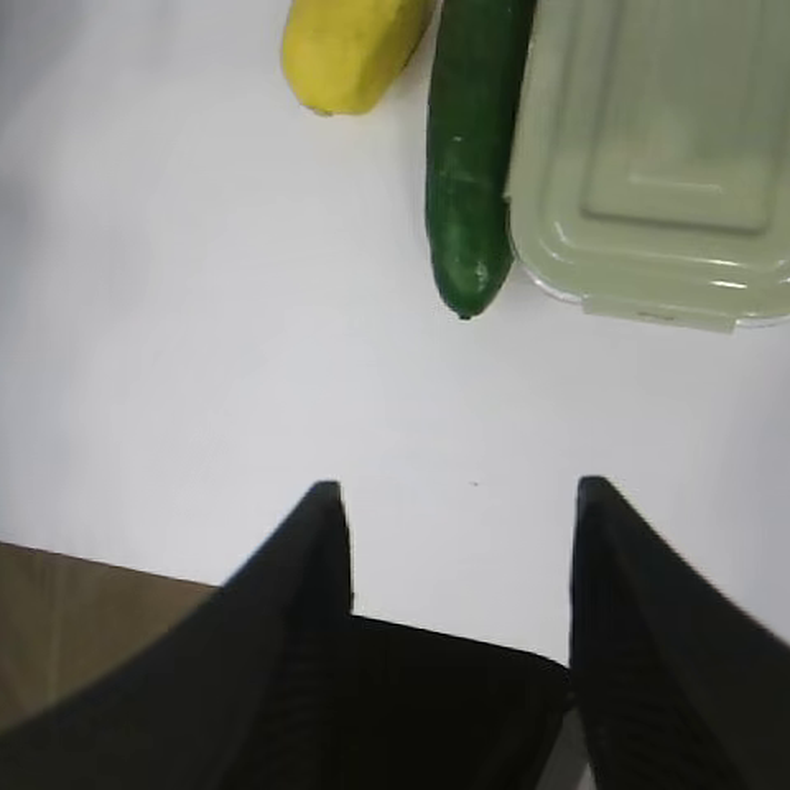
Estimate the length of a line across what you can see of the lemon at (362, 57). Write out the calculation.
Actual size ≈ 4.9 cm
Edge pixels: (282, 57), (412, 57)
Size in the image = 412 - 282 = 130 px
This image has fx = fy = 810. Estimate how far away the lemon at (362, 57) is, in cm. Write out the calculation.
Distance = focal length × actual size / size in the image = 810 × 4.9 / 130 = 30.5 cm
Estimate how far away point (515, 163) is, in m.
0.259
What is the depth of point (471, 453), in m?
0.329
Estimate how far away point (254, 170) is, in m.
0.355
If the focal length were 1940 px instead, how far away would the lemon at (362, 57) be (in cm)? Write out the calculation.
Distance = focal length × actual size / size in the image = 1940 × 4.9 / 130 = 73.1 cm
